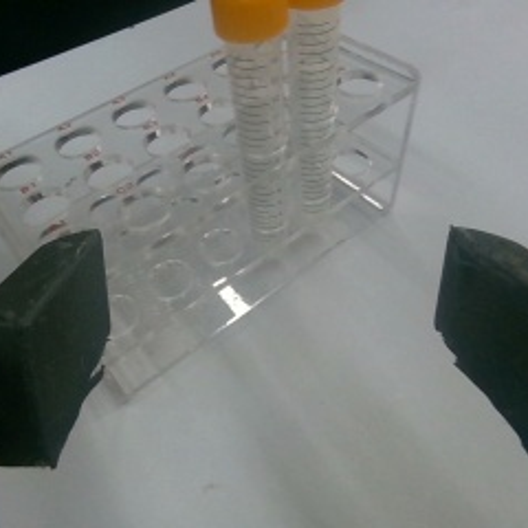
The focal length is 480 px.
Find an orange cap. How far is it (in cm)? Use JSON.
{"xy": [254, 25], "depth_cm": 12.2}
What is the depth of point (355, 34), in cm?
34.3
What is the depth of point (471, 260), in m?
0.090
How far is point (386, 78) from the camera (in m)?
0.180
